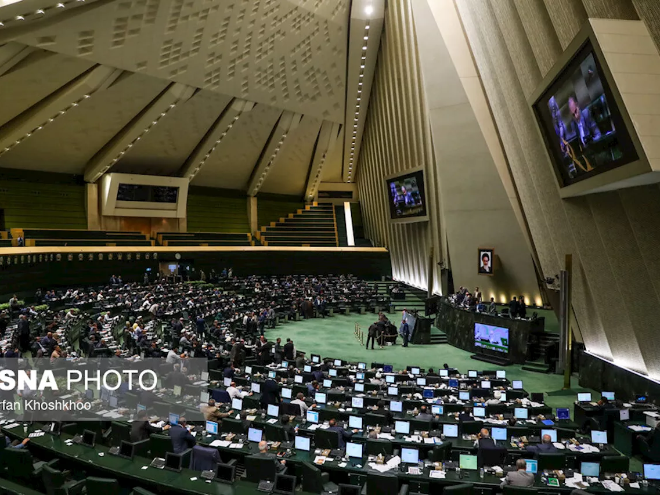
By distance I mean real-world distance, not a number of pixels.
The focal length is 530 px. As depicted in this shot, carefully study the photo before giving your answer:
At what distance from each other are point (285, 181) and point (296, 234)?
4.43 metres

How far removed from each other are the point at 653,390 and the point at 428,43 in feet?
46.9

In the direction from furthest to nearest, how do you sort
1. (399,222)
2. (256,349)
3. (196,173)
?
(196,173)
(399,222)
(256,349)

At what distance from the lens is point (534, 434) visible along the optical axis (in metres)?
8.96

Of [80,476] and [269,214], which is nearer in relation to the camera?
[80,476]

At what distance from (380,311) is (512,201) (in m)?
10.4

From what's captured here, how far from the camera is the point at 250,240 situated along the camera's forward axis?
124 feet

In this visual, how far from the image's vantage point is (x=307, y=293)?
93.1 feet

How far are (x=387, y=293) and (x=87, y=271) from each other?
1648 cm

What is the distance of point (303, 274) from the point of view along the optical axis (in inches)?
1456

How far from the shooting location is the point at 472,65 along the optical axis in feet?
64.6

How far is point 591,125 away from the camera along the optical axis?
29.2 ft

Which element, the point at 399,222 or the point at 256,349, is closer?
the point at 256,349

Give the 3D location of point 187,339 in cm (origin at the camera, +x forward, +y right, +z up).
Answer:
(1578, -424, -273)

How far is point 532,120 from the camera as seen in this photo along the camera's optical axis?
1296 centimetres

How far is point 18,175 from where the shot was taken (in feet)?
95.5

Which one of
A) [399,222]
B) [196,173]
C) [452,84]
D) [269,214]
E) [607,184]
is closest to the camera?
[607,184]

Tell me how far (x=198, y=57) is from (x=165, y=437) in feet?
70.9

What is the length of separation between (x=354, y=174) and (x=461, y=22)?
24564 mm

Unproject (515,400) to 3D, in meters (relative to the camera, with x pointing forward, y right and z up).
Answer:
(10.91, 3.77, -3.11)

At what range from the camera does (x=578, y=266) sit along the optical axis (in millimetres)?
13836

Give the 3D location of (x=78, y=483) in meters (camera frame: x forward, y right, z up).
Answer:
(6.20, -2.96, -2.77)
